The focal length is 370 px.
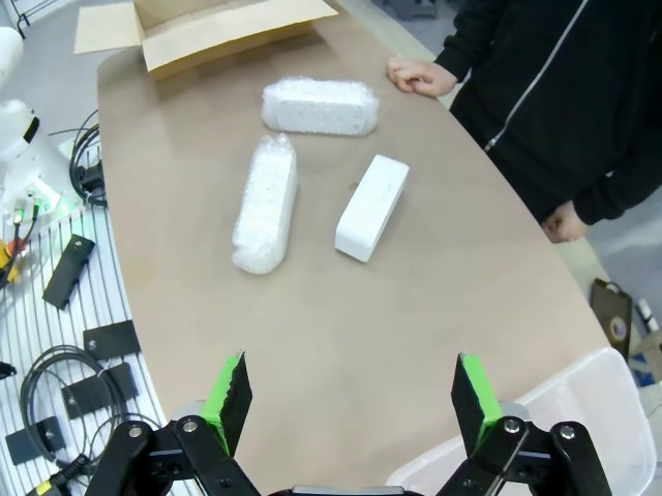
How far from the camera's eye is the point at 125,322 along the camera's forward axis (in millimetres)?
575

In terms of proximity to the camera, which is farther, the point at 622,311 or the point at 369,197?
the point at 622,311

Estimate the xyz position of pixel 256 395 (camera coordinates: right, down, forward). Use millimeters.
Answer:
(-88, 163, 418)

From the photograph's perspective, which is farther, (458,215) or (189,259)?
(458,215)

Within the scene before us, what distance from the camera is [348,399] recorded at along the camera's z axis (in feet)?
1.378

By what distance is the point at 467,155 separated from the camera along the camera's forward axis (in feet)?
1.901

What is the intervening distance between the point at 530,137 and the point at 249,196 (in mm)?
507

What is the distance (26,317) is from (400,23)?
2.570 metres

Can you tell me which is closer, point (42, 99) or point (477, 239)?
point (477, 239)

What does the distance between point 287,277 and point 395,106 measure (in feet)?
1.189

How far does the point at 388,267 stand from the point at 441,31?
2.384 meters

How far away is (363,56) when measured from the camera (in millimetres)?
681

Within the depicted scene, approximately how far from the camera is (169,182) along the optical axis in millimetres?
538

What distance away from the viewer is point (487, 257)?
0.503 metres

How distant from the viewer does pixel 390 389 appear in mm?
426

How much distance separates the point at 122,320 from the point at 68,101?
6.996 ft

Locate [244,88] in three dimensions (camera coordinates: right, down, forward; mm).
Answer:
(-157, -308, 629)

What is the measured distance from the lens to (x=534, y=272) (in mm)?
497

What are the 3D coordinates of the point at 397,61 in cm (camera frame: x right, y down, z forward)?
(12.5, -36.3, 62.8)

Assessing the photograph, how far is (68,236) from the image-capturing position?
0.649 m

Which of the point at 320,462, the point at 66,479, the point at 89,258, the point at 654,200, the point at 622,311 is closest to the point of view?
the point at 320,462

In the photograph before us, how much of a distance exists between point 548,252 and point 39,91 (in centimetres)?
301.1

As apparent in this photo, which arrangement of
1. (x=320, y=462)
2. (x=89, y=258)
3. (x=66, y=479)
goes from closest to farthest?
(x=320, y=462) < (x=66, y=479) < (x=89, y=258)
